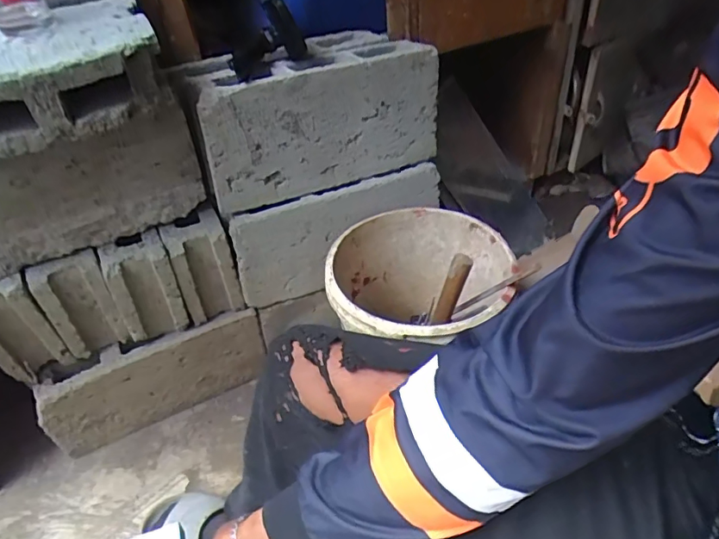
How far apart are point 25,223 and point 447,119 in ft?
3.214

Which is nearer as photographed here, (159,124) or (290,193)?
(159,124)

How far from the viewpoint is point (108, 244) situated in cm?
78.9

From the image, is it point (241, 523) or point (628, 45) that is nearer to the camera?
point (241, 523)

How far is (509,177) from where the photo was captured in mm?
1526

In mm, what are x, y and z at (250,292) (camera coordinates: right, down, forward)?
(-197, 41, 907)

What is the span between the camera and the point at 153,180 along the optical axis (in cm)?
77.8

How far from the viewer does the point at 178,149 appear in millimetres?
767

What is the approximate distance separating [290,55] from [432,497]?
0.801 m

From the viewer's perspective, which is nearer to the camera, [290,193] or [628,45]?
[290,193]

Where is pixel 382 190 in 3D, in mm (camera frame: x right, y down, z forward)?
(42, -146, 931)

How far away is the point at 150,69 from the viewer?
616mm

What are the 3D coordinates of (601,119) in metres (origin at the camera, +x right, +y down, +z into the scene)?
(0.686, -0.427, 1.425)

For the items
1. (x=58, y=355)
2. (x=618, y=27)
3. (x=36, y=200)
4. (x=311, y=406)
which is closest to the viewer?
(x=311, y=406)

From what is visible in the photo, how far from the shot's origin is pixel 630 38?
53.20 inches

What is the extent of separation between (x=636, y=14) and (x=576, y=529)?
1.429 metres

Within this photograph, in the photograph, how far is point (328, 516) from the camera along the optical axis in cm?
37.1

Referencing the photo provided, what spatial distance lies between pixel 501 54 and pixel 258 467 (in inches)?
44.65

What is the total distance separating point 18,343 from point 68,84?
43.9 centimetres

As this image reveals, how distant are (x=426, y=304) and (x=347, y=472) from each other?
68.9cm

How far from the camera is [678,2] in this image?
1.361 metres

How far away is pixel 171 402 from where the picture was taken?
0.982m

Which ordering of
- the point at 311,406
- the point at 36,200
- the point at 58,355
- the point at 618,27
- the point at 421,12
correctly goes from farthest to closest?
the point at 618,27
the point at 421,12
the point at 58,355
the point at 36,200
the point at 311,406
